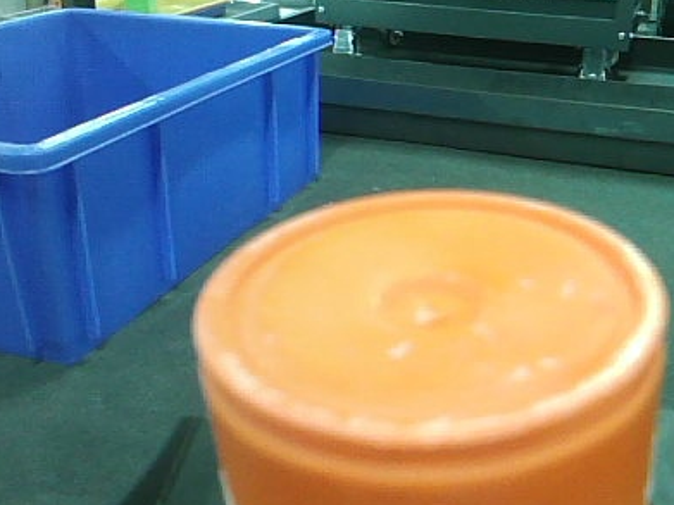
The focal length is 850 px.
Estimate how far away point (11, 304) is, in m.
0.616
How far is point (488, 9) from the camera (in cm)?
193.8
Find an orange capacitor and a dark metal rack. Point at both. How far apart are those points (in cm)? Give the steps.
Orange capacitor: pixel (430, 319), depth ≈ 7.9 cm
Dark metal rack: pixel (485, 16), depth ≈ 181.5 cm
Offset in the image plane ≈ 49.2 cm
Depth offset = 181.5 - 7.9 = 173.6 cm
Total distance = √(offset in the image plane² + depth offset²) = √(49.2² + 173.6²) = 180.4 cm
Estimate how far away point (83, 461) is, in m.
0.541
